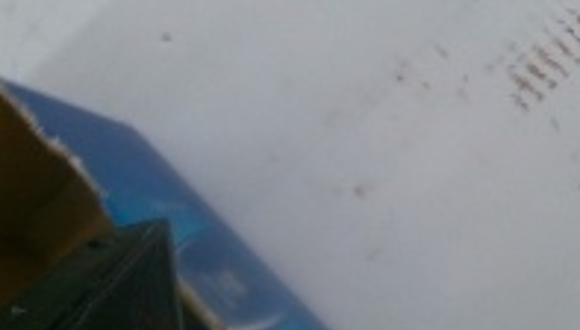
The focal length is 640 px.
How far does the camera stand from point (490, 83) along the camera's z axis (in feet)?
1.303

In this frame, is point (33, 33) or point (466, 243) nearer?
point (466, 243)

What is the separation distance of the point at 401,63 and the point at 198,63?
0.423 ft

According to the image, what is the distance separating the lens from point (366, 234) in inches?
15.82

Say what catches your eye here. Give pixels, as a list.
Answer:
- box (248, 307)

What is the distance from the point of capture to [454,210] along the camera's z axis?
39.5 cm

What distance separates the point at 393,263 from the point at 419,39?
0.470 feet

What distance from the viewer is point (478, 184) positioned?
0.394m

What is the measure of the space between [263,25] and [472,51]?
13.4 cm

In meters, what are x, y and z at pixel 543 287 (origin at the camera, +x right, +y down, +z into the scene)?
(0.161, 0.078, 0.385)

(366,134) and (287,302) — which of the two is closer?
(287,302)

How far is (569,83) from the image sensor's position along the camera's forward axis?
391 mm

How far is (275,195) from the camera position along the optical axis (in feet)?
1.350

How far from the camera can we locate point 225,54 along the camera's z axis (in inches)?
16.60

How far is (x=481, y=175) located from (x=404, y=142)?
53mm

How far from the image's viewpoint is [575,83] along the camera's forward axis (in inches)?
15.36

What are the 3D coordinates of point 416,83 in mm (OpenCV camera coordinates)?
(81, -51, 403)

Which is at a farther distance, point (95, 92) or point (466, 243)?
point (95, 92)
